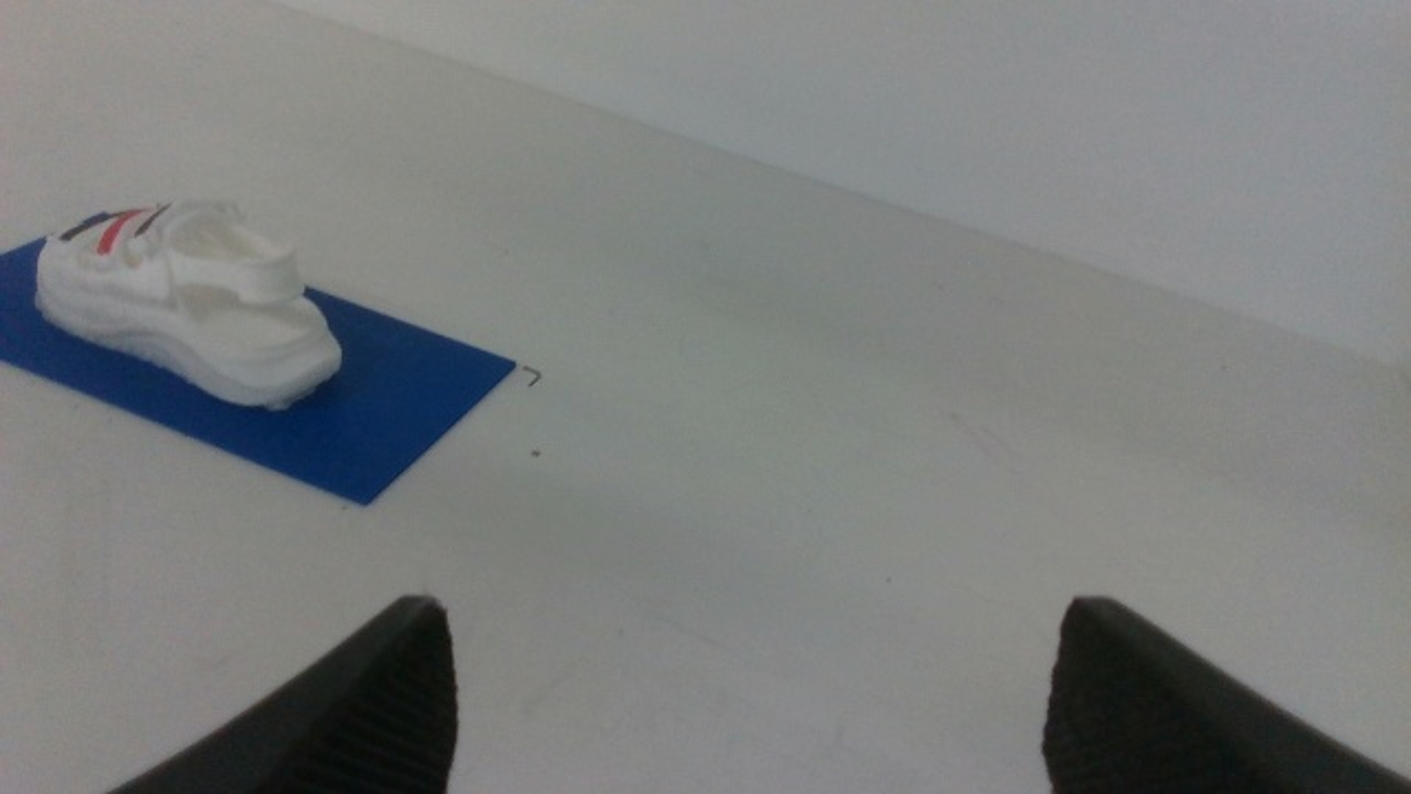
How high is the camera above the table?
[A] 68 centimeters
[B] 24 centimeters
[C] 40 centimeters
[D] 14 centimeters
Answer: [B]
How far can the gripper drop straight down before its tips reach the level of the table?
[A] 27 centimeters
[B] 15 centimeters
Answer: [B]
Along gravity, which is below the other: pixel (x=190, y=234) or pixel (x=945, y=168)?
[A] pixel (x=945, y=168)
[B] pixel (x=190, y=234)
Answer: [A]
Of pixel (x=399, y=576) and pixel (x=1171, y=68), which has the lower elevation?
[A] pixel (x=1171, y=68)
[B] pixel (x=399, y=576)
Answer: [B]
